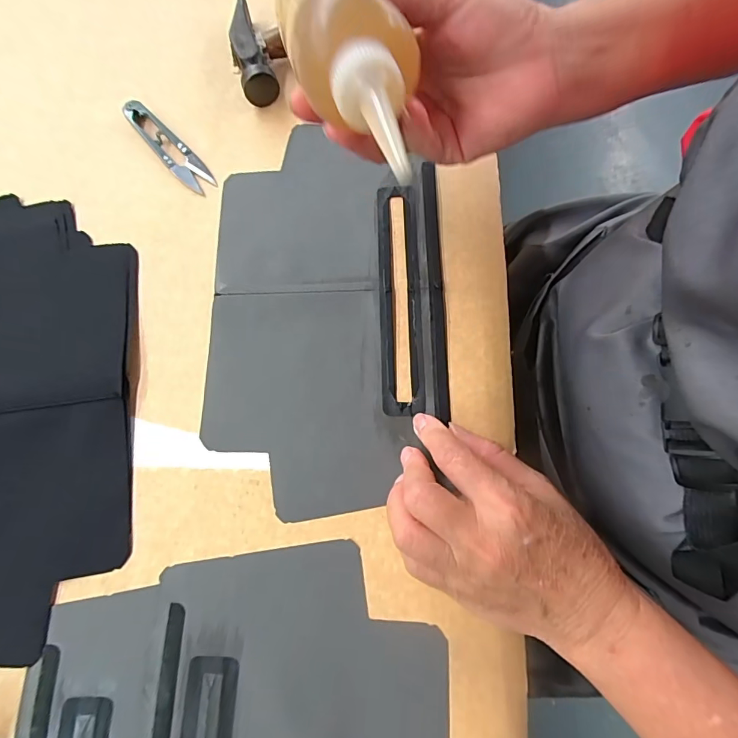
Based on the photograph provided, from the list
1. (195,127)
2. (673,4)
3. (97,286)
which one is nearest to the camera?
(673,4)

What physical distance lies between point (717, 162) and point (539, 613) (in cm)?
23.1

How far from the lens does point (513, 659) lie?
25.2 centimetres

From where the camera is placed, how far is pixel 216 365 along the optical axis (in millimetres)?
301

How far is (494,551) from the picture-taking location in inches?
8.58

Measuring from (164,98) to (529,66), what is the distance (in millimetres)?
298

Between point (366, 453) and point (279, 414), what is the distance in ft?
0.212

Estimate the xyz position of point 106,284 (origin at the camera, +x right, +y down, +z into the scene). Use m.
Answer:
(-0.191, -0.062, 0.316)

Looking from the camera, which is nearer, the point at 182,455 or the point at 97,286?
the point at 182,455

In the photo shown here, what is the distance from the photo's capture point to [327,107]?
213 millimetres

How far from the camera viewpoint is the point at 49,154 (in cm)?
35.3

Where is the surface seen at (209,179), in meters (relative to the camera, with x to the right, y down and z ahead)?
(-0.126, -0.149, 0.342)

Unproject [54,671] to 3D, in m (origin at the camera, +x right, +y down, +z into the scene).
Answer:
(-0.182, 0.175, 0.251)

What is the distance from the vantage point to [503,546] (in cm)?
21.8

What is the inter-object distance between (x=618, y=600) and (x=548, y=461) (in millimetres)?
110

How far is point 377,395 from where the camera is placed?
292mm

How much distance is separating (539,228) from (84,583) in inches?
18.58

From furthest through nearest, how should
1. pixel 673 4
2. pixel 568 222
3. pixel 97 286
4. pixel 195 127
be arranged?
pixel 568 222 > pixel 195 127 > pixel 97 286 > pixel 673 4

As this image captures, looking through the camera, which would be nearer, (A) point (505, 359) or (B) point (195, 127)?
(A) point (505, 359)

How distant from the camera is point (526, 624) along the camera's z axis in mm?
239

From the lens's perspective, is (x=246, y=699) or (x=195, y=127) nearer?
(x=246, y=699)

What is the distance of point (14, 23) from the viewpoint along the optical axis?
39.1 centimetres

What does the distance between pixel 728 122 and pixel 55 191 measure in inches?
16.90
